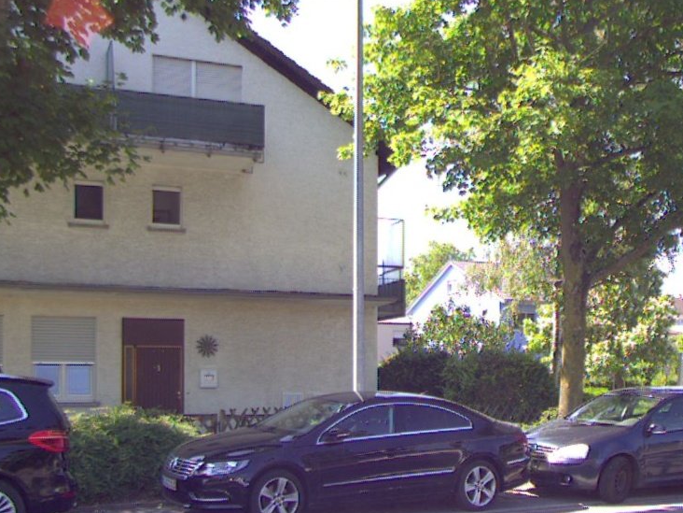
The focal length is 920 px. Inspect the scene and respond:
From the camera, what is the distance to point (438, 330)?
26739mm

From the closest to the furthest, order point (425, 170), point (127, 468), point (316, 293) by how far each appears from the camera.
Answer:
point (127, 468), point (425, 170), point (316, 293)

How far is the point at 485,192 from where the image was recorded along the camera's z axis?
1850cm

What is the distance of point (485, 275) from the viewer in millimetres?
26430

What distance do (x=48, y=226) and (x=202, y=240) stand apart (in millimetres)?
3150

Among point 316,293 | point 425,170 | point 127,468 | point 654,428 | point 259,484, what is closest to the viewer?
point 259,484

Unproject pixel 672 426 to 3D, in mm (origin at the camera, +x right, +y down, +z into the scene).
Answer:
(4664, 2290, 12623)

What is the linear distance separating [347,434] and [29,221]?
438 inches

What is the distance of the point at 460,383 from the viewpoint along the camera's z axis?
64.1 ft

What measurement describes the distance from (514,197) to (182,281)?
7358mm

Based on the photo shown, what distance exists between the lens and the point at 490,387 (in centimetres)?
1925

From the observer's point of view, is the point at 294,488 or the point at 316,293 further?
the point at 316,293

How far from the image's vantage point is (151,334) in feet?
64.6

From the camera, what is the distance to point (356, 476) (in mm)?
10243

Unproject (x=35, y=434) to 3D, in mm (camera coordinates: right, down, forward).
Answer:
(-2938, 1656, 8818)

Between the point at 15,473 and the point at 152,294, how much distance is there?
435 inches

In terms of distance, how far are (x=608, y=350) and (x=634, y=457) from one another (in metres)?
33.9

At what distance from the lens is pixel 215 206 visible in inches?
804

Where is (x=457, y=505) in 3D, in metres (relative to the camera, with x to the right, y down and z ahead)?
(1.44, 2.94, 11.07)

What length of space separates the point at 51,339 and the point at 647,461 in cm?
1226

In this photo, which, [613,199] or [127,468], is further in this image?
[613,199]

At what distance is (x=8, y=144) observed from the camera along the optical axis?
11297 millimetres

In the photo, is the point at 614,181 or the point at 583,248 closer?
the point at 583,248
